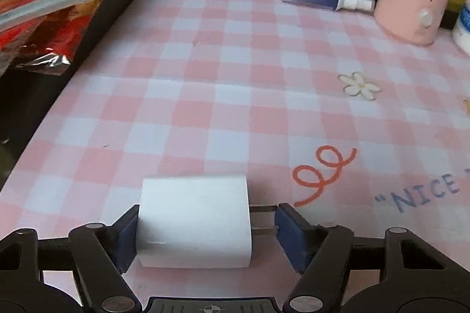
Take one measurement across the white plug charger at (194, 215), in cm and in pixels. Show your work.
Real size ≈ 4.3 cm
Opposite edges: (194, 176), (194, 269)
Size in the image = 269 - 176 = 93 px
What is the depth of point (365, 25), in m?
0.34
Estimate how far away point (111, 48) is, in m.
0.29
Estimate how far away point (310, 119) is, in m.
0.23
